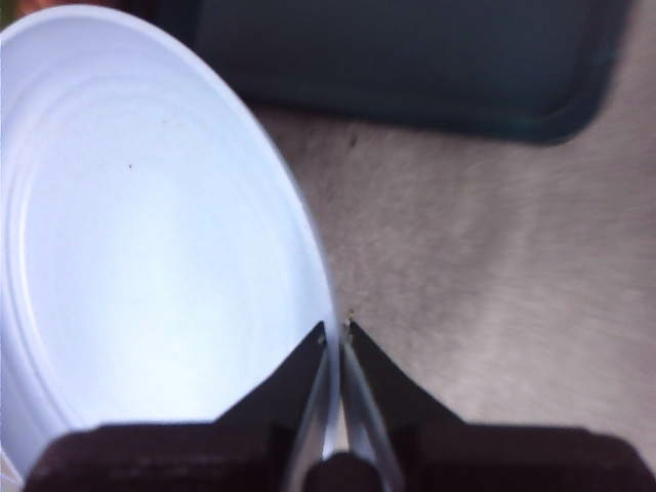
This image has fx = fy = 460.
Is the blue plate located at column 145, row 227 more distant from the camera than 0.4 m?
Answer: no
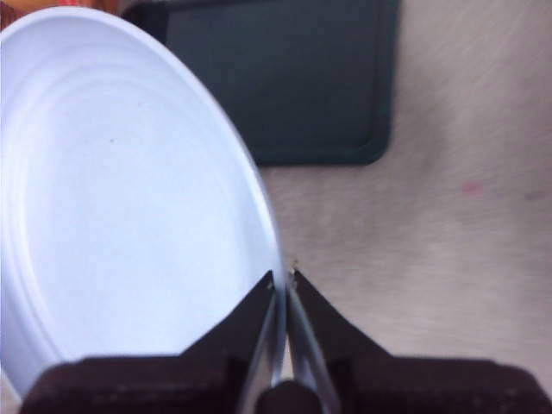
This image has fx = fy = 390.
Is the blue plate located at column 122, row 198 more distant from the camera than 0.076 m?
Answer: yes
